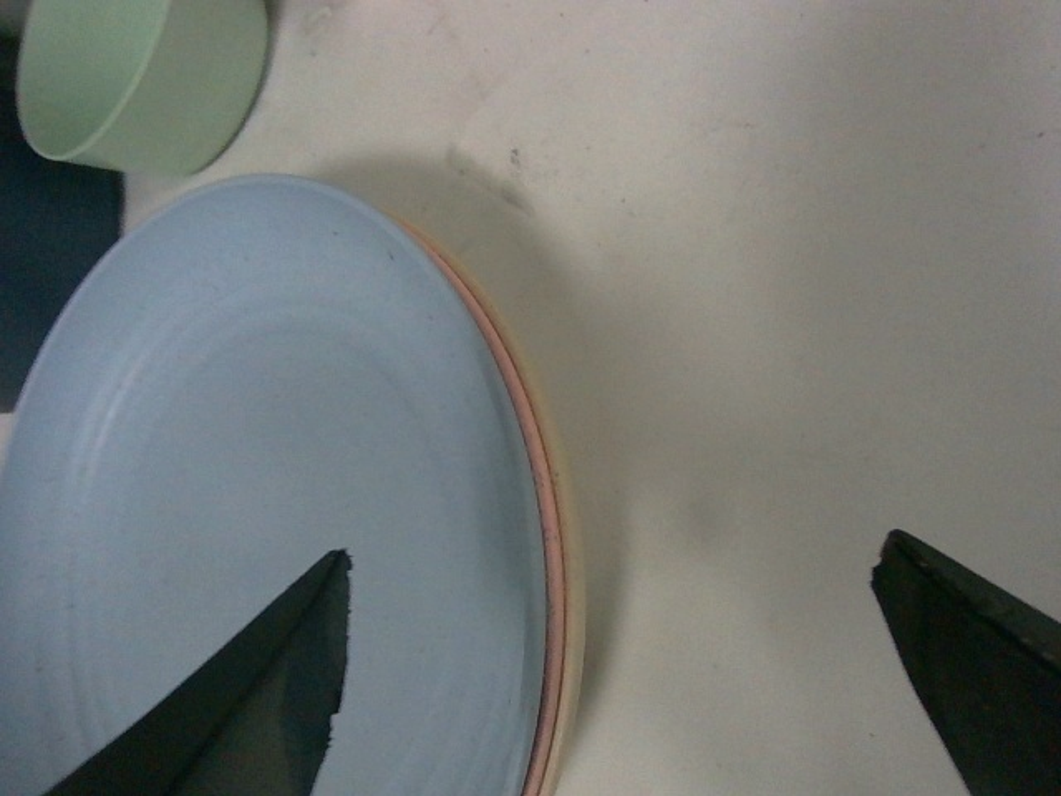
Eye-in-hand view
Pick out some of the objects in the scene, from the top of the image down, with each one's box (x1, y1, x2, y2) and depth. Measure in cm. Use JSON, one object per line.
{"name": "light green cup", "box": [17, 0, 269, 174], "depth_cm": 24.6}
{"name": "dark blue object", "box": [0, 86, 123, 411], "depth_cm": 27.8}
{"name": "light blue plate", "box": [0, 176, 545, 796], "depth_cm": 21.7}
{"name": "beige plate", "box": [400, 221, 585, 796], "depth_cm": 13.7}

